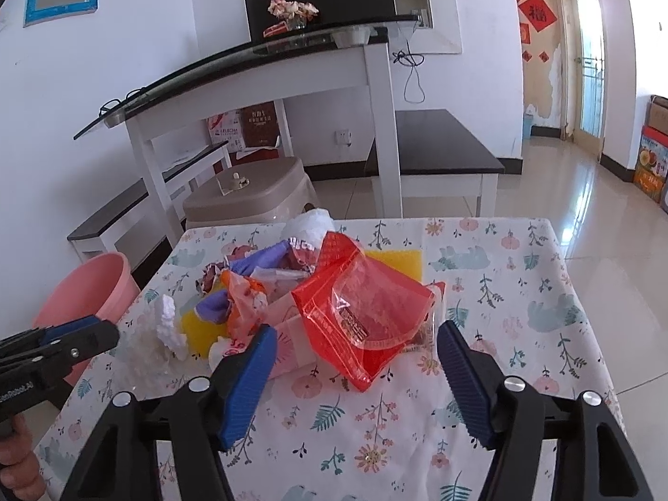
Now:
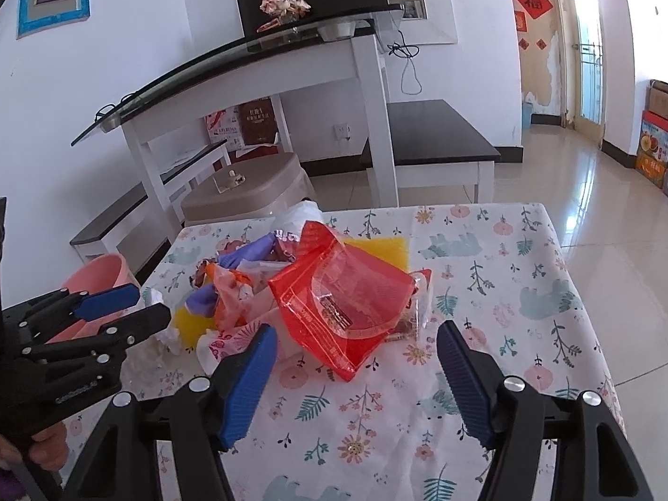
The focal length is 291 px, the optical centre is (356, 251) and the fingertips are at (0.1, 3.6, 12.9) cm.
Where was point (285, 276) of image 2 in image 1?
[308, 287]
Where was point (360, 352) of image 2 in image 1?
[376, 363]
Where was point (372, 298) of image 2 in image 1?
[390, 309]
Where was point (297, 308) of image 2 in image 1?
[319, 319]
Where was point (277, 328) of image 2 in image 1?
[293, 336]
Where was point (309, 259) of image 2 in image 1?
[330, 270]
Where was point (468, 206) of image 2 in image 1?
[477, 219]
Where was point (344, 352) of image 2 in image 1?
[360, 362]
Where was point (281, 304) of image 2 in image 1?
[304, 316]
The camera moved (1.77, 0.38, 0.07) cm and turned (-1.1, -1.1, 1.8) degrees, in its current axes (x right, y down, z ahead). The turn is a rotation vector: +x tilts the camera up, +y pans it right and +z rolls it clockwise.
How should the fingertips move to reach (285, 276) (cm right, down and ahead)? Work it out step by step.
Match in image 1: (308, 287)
Lens distortion: small
Corrected for the turn = (308, 287) rotated by (1.1, 1.1, -1.8) degrees = (315, 283)
Parallax in x = 315 - 285 = 30 px
Pixels from centre = 315 - 356 = -41 px
Depth = (focal length * move right - pixels from centre * move ahead) / parallax = (291 * 1.77 - (-41) * 0.07) / 30 = (515.07 - (-2.87)) / 30 = 517.94 / 30 = 17.3 cm
Right of the camera = (x - centre x) * depth / focal length = (285 - 356) * 17.3 / 291 = -4.2 cm
Down from the camera = (y - centre y) * depth / focal length = (276 - 251) * 17.3 / 291 = 1.5 cm
Offset = (right, down, depth) - fingertips = (-4.2, 1.5, 17.3) - (0.1, 3.6, 12.9) = (-4.3, -2.1, 4.4) cm
Would closing now pinch that exact spot? no
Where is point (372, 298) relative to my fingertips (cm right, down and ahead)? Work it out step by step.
Match in image 1: (390, 309)
Lens distortion: small
Corrected for the turn = (390, 309) rotated by (1.1, 1.1, -1.8) degrees = (397, 302)
Parallax in x = 397 - 372 = 25 px
Pixels from centre = 397 - 356 = 41 px
Depth = (focal length * move right - pixels from centre * move ahead) / parallax = (291 * 1.77 - 41 * 0.07) / 25 = (515.07 - 2.87) / 25 = 512.2 / 25 = 20.5 cm
Right of the camera = (x - centre x) * depth / focal length = (372 - 356) * 20.5 / 291 = 1.1 cm
Down from the camera = (y - centre y) * depth / focal length = (298 - 251) * 20.5 / 291 = 3.3 cm
Offset = (right, down, depth) - fingertips = (1.1, 3.3, 20.5) - (0.1, 3.6, 12.9) = (1.0, -0.3, 7.6) cm
Would closing now pinch that exact spot? no
